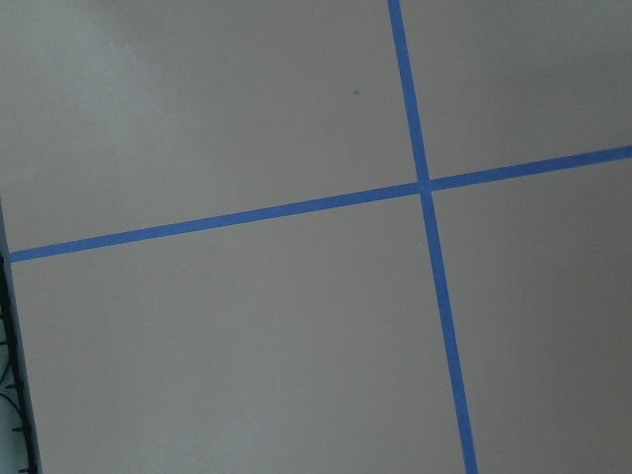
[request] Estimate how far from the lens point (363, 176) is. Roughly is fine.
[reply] Roughly 40 cm.
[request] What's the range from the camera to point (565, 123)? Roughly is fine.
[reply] Roughly 38 cm.
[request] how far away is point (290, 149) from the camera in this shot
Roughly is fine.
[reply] Roughly 41 cm.
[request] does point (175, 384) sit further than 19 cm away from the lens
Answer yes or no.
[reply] Yes.
